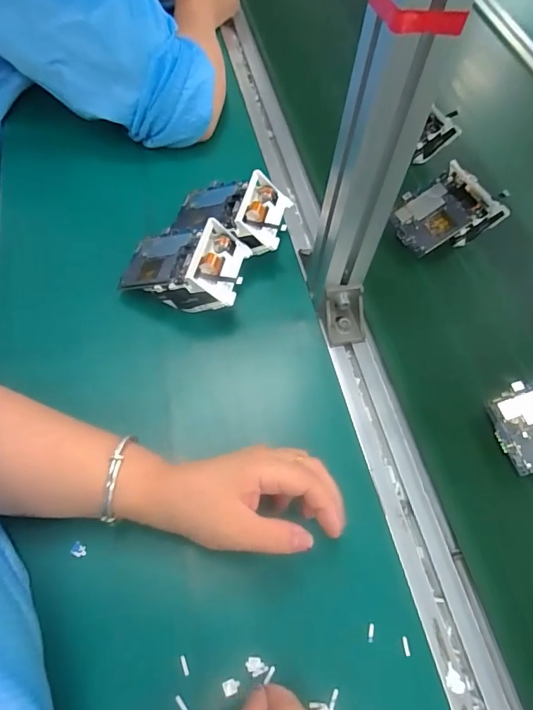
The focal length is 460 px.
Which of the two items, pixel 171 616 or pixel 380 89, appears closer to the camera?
pixel 380 89

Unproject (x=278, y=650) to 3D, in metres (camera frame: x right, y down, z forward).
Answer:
(0.008, 0.204, 0.318)

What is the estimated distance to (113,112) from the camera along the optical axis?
1.647 ft

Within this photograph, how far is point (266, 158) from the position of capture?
567 mm

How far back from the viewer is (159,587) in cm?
33.7

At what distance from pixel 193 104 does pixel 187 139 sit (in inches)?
1.54

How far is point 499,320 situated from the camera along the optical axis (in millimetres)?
498

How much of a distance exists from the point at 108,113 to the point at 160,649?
51.2cm

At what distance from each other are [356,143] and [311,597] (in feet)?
1.076

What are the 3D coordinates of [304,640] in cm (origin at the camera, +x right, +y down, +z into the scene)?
(2.6, 19.9, 32.2)

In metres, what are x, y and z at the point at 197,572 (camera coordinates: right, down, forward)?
(-0.052, 0.162, 0.343)

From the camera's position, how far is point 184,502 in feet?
0.989

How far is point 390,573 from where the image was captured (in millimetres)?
341

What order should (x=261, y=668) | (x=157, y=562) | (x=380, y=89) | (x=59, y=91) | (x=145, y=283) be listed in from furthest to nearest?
(x=59, y=91) → (x=145, y=283) → (x=157, y=562) → (x=261, y=668) → (x=380, y=89)

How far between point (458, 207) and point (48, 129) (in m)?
0.471

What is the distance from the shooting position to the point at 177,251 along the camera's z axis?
0.430 m

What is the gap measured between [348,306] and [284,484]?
0.197 m

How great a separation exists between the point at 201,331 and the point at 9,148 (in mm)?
363

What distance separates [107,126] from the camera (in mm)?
539

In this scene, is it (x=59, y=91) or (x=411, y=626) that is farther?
(x=59, y=91)

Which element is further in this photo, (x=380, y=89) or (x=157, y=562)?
(x=157, y=562)

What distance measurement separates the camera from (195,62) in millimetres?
505

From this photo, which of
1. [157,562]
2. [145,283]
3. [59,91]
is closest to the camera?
[157,562]
